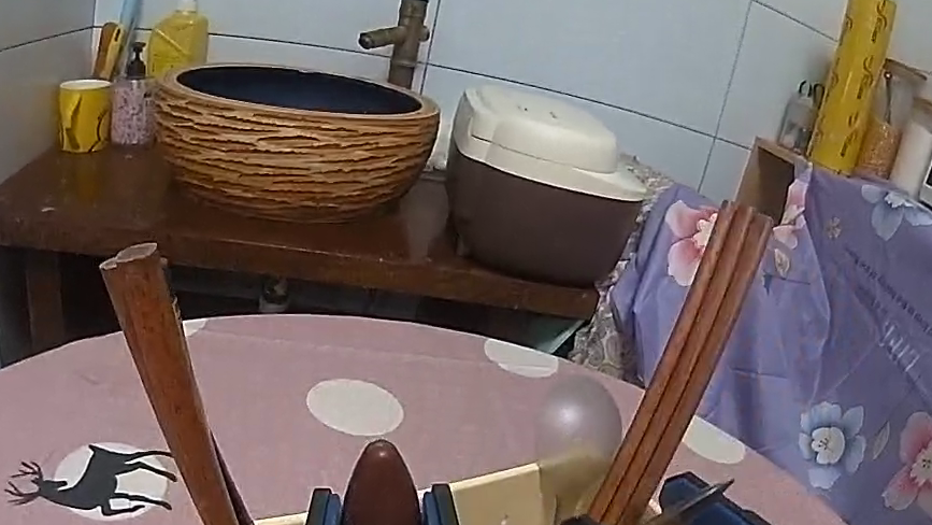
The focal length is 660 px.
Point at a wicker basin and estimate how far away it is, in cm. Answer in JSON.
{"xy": [275, 142], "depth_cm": 70.0}
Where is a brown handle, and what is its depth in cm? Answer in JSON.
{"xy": [139, 288], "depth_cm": 11.2}
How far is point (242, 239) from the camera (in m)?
0.722
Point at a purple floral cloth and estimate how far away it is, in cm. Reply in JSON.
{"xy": [891, 366], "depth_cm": 75.5}
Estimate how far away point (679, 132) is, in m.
1.154
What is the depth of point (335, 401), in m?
0.492
